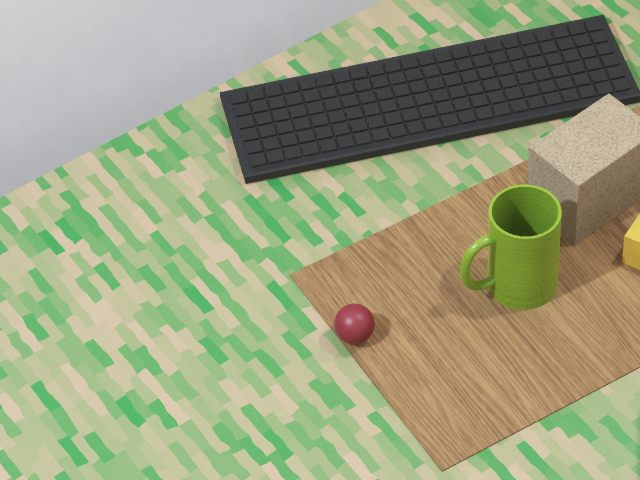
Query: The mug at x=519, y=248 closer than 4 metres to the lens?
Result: yes
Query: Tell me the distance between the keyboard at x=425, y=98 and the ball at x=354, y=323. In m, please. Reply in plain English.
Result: Around 0.33 metres, point to point.
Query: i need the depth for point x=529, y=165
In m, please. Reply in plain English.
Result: Roughly 2.22 metres.
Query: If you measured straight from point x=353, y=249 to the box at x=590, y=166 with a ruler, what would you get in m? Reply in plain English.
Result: Looks like 0.26 metres.
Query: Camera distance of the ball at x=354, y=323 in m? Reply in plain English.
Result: Its depth is about 2.14 metres.
